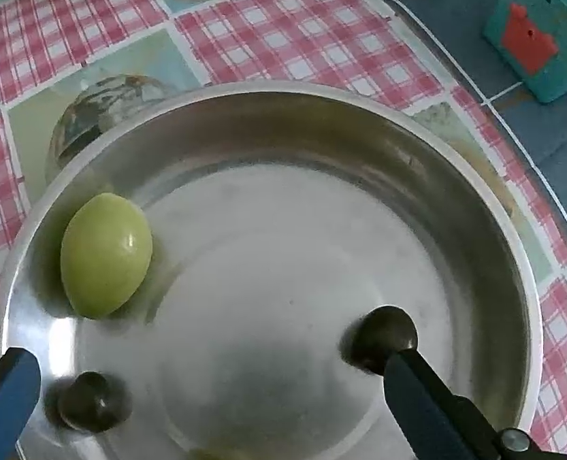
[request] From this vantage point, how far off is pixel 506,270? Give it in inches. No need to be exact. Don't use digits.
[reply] Seven inches.
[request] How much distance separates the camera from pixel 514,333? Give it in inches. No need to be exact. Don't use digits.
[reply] Six inches.
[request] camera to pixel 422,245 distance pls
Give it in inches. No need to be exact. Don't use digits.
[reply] Eight inches.
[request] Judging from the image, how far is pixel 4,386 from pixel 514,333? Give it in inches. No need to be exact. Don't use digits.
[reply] Seven inches.
